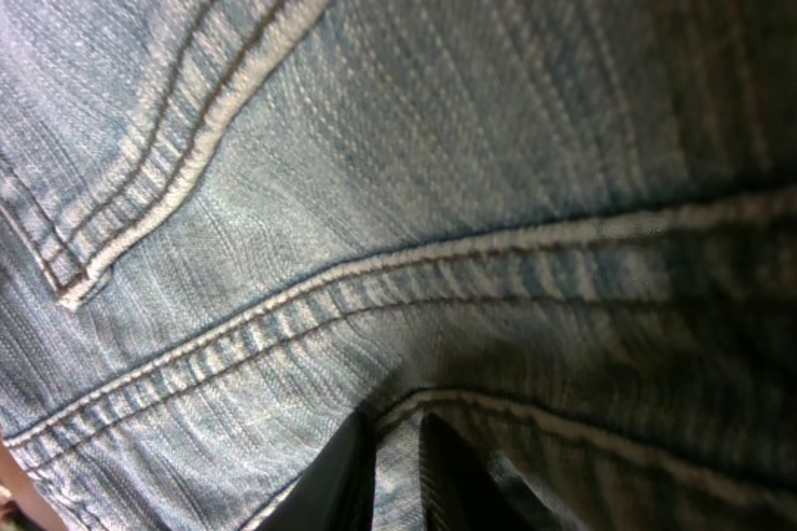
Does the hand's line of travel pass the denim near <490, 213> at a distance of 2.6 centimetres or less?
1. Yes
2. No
2.
